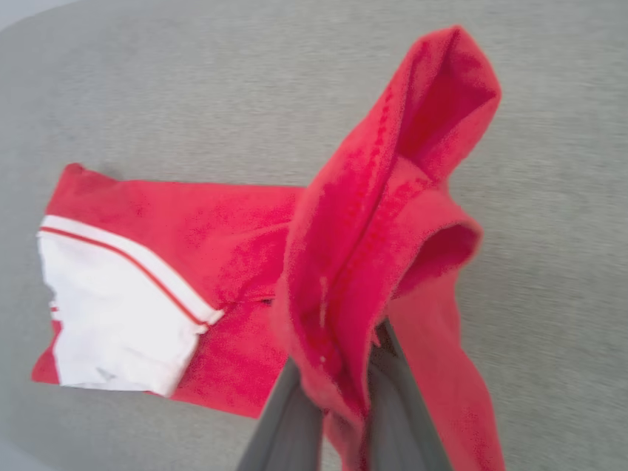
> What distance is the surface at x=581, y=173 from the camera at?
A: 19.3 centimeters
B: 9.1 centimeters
A: 19.3 centimeters
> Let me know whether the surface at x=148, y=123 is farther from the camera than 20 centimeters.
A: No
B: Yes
B: Yes
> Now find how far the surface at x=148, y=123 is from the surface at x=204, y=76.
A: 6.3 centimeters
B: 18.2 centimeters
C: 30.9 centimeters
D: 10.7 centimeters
A: 6.3 centimeters
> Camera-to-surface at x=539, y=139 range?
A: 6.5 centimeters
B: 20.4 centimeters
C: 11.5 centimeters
B: 20.4 centimeters
